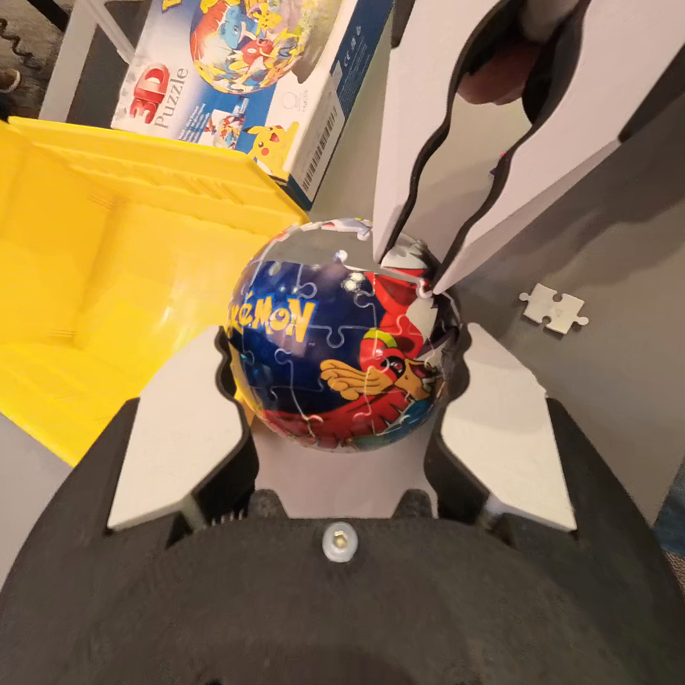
1. What is the Euclidean distance between pixel (x=413, y=316) and pixel (x=393, y=345)? Give it in centimeters.
1.4
2. Distance of pixel (x=393, y=345) from the lens? Give it in centimeters.
10.9
3. Not the pixel distance, the real one: how far is pixel (x=606, y=343) from pixel (x=145, y=302)? Give it in centimeters.
40.7
